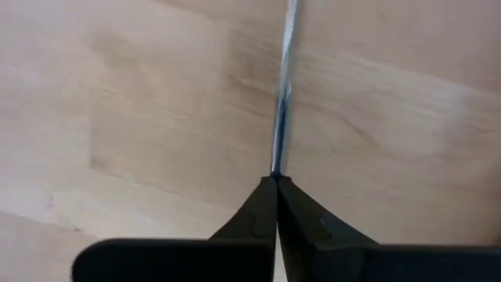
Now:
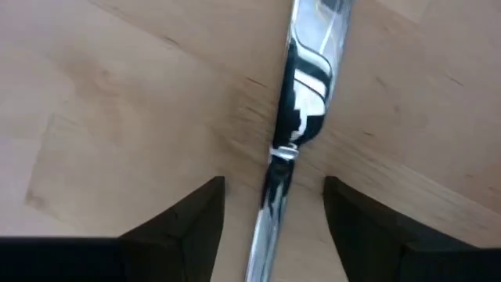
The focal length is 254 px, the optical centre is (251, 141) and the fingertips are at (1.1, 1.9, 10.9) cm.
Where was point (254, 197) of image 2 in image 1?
[268, 123]
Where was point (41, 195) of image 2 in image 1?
[101, 159]
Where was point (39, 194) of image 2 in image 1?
[100, 158]
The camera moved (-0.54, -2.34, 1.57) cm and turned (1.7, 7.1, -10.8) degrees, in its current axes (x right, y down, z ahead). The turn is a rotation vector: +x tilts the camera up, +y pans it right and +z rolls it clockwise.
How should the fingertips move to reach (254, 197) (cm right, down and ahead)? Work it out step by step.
Same point in image 1: (268, 123)
Lens distortion: small
With the camera's turn undone = (268, 123) rotated by (-1.7, -7.1, 10.8) degrees = (239, 131)
Parallax in y = 131 − 197 = -66 px
Pixels from centre = 131 − 141 = -10 px
Depth = (focal length × move down − pixels from centre × move ahead) ÷ parallax = (254 × (-2.34) − (-10) × 1.57) ÷ (-66) = (-594.36 − (-15.7)) ÷ (-66) = -578.66 ÷ (-66) = 8.8 cm
Right of the camera = (x − centre x) × depth ÷ focal length = (254 − 251) × 8.8 ÷ 254 = 0.1 cm
Down from the camera = (y − centre y) × depth ÷ focal length = (197 − 141) × 8.8 ÷ 254 = 1.9 cm
Offset = (right, down, depth) − fingertips = (0.1, 1.9, 8.8) − (1.1, 1.9, 10.9) = (-1.0, 0.0, -2.1) cm
Between the fingers? yes
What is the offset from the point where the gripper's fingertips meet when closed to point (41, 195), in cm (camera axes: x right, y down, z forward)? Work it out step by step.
Same point in image 1: (101, 159)
Lens distortion: small
With the camera's turn undone = (101, 159) rotated by (-1.7, -7.1, 10.8) degrees = (53, 134)
Parallax in y = 134 − 195 = -61 px
Pixels from centre = 134 − 141 = -7 px
Depth = (focal length × move down − pixels from centre × move ahead) ÷ parallax = (254 × (-2.34) − (-7) × 1.57) ÷ (-61) = (-594.36 − (-10.99)) ÷ (-61) = -583.37 ÷ (-61) = 9.6 cm
Right of the camera = (x − centre x) × depth ÷ focal length = (41 − 251) × 9.6 ÷ 254 = -7.9 cm
Down from the camera = (y − centre y) × depth ÷ focal length = (195 − 141) × 9.6 ÷ 254 = 2.0 cm
Offset = (right, down, depth) − fingertips = (-7.9, 2.0, 9.6) − (1.1, 1.9, 10.9) = (-9.0, 0.1, -1.3) cm
Between the fingers? no
